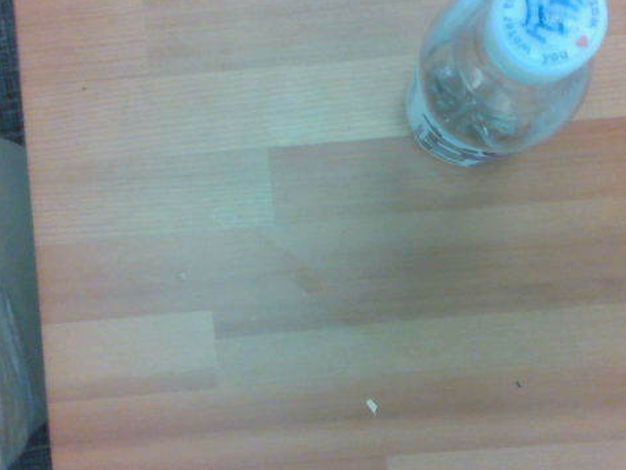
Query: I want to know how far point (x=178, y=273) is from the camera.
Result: About 43.9 cm.
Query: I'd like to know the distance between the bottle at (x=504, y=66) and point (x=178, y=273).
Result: About 24.5 cm.
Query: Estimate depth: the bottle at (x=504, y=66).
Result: About 24.6 cm.
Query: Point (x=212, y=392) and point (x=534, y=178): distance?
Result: About 21.0 cm.
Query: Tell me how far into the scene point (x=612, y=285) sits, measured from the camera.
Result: About 42.8 cm.
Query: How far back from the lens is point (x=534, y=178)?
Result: About 42.9 cm.
